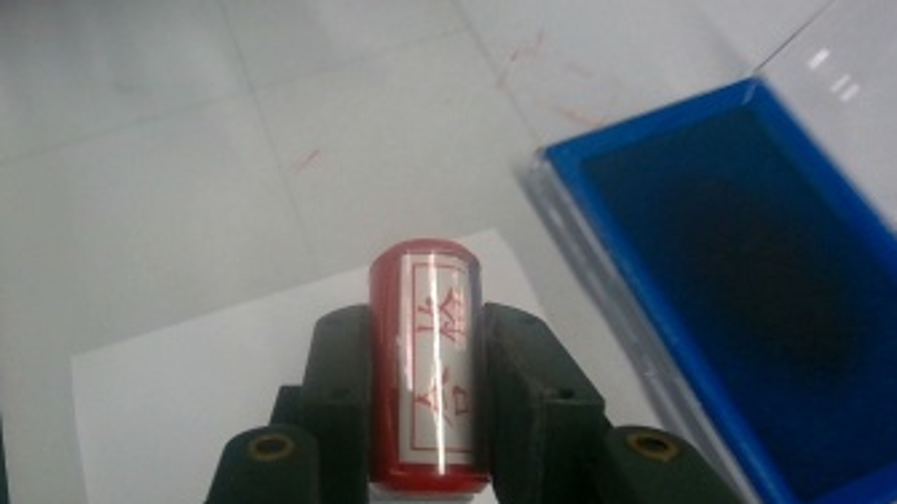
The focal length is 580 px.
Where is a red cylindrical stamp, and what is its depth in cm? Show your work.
Pixel: (427, 462)
Endpoints: (426, 239), (430, 497)
Apparent span = √((430 − 426)² + (497 − 239)²) = 258 px
Actual span ≈ 4.2 cm
Distance from the camera = focal length × actual span / apparent span = 580 × 4.2 / 258 = 9.4 cm
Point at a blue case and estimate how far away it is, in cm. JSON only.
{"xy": [791, 301], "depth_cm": 17.0}
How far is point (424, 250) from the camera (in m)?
0.098
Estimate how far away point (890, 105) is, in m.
0.214
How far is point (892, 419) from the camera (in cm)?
15.6
